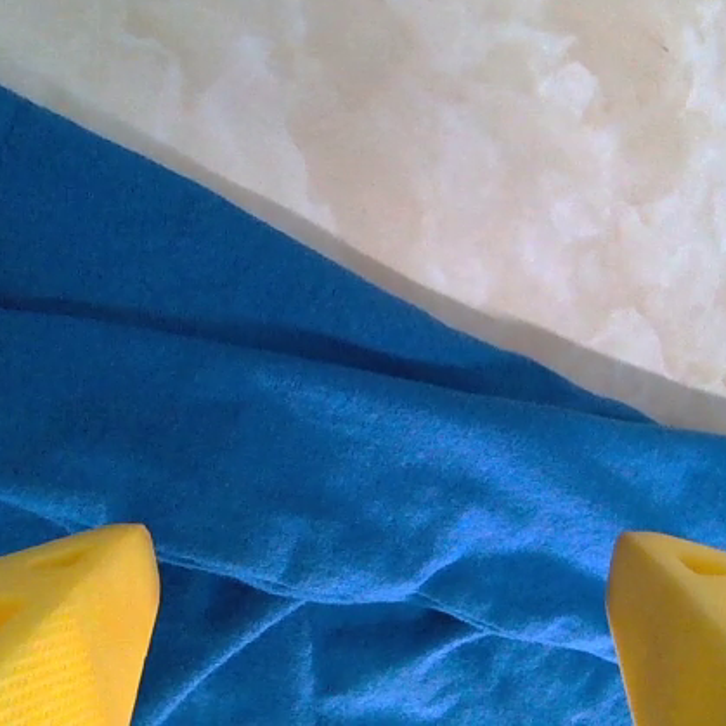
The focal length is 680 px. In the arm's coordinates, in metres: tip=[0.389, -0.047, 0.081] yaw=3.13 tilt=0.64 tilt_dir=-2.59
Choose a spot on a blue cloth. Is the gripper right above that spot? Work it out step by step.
Blue cloth: pixel (385, 508)
Where the gripper would land: (247, 459)
Offset right in the image ≈ 0.030 m
Offset up in the image ≈ -0.016 m
Image right, in the arm's axes = (cos(yaw), sin(yaw)) = (cos(3.13), sin(3.13)) = (-1.000, 0.012)
Image up, in the arm's axes = (-sin(yaw), cos(yaw)) = (-0.012, -1.000)
Move = offset right × image right + offset up × image up = 0.030 × (-1.000, 0.012) + (-0.016) × (-0.012, -1.000) = (-0.030, 0.016) m
Goal = tip + move = (0.389, -0.047) + (-0.030, 0.016) = (0.359, -0.031) m
Distance to move = √((-0.030)² + 0.016²) = 0.034 m
Lined up (within 0.02 m)? 0.034 ≥ 0.02, so no
